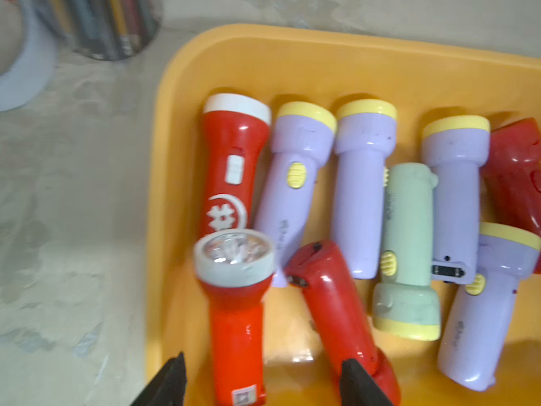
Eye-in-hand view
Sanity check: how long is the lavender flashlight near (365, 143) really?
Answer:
12.3 cm
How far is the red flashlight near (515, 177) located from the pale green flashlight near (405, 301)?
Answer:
14.5 cm
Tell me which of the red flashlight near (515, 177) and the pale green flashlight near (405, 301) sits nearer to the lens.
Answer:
the pale green flashlight
